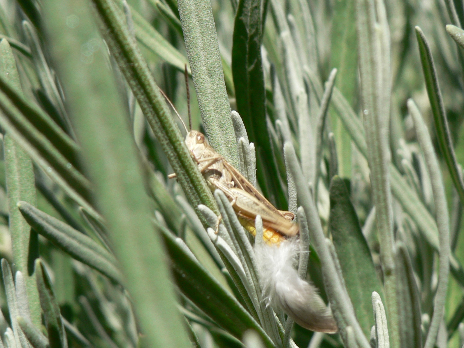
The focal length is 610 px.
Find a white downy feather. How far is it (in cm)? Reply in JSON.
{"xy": [291, 286], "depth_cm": 7.2}
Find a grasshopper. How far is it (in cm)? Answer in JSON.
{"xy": [240, 191], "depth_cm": 9.4}
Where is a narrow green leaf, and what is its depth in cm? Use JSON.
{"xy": [353, 254], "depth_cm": 8.0}
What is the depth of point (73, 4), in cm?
4.7
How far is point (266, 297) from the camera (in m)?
0.072
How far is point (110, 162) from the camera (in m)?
0.048
